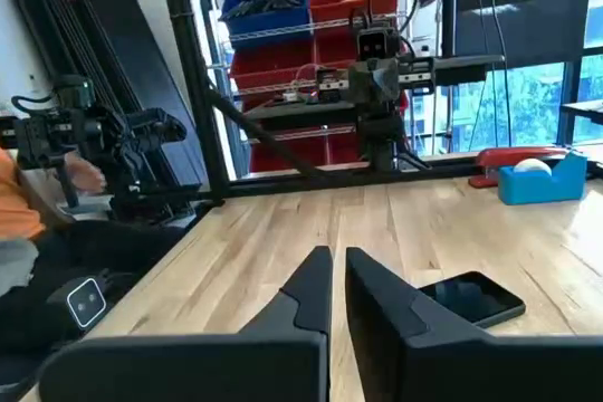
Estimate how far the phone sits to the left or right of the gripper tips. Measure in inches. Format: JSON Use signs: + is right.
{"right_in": 6}
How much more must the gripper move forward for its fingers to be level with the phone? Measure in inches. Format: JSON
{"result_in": 9}
